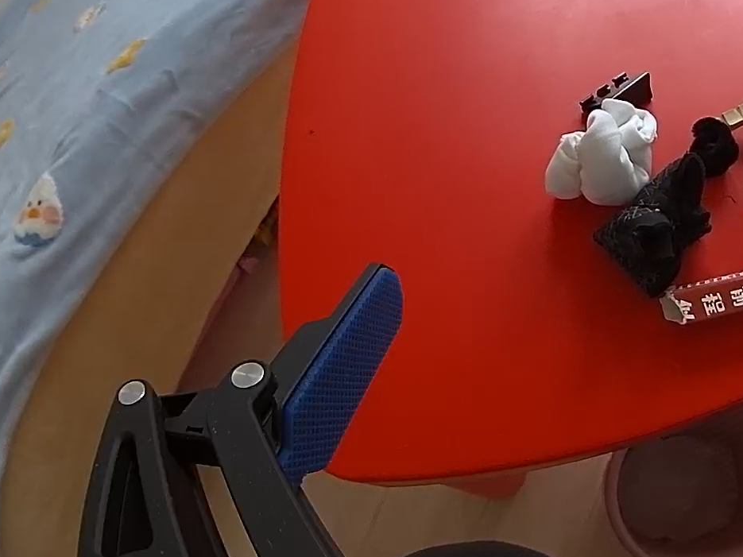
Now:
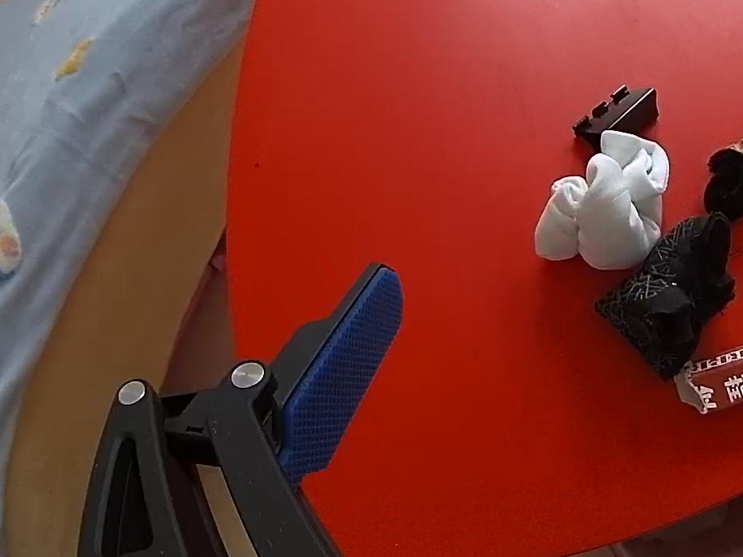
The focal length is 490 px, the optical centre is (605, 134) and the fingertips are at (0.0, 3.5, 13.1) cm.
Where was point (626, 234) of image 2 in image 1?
[618, 169]
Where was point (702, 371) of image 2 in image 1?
[683, 290]
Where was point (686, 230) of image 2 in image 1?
[668, 170]
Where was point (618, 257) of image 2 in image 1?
[612, 191]
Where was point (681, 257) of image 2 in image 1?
[664, 191]
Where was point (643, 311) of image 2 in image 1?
[630, 226]
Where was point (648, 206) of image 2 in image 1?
[639, 156]
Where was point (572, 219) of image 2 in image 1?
[575, 161]
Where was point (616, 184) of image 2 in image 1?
[609, 129]
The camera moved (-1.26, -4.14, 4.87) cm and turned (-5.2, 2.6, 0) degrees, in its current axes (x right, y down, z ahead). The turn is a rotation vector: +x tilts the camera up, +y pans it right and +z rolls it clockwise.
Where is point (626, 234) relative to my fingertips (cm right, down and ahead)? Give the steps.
In image 1: (618, 169)
Lens distortion: small
Corrected for the turn = (618, 169) rotated by (5.2, -2.6, 0) degrees = (596, 124)
Shift in y = 124 - 234 = -110 px
Pixels from centre = 124 - 134 = -10 px
Depth = (focal length * move down - pixels from centre * move ahead) / shift = (490 * (-4.14) - (-10) * 4.87) / (-110) = (-2028.6 - (-48.7)) / (-110) = -1979.9 / (-110) = 18.0 cm
Right of the camera = (x - centre x) * depth / focal length = (626 - 605) * 18.0 / 490 = 0.8 cm
Down from the camera = (y - centre y) * depth / focal length = (234 - 134) * 18.0 / 490 = 3.7 cm
Offset = (right, down, depth) - fingertips = (0.8, 3.7, 18.0) - (0.0, 3.5, 13.1) = (0.8, 0.2, 4.9) cm
Would the fingertips close on that exact spot? no
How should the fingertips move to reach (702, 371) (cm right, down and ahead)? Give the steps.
In image 1: (683, 290)
Lens distortion: too large to triangulate
Depth by eye ≈ 17.2 cm
Right of the camera ≈ 3.8 cm
Down from the camera ≈ 9.2 cm
Offset = (right, down, depth) - fingertips = (3.8, 9.2, 17.2) - (0.0, 3.5, 13.1) = (3.8, 5.7, 4.1) cm
Would the fingertips close on that exact spot? no
